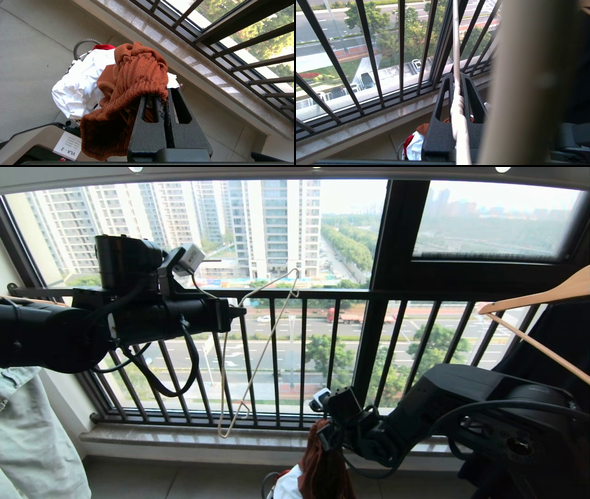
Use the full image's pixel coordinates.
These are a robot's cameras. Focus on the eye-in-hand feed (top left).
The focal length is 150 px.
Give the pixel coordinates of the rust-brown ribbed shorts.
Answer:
(136,75)

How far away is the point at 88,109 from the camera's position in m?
0.570

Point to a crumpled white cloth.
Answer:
[76,87]

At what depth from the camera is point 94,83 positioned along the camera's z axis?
528mm
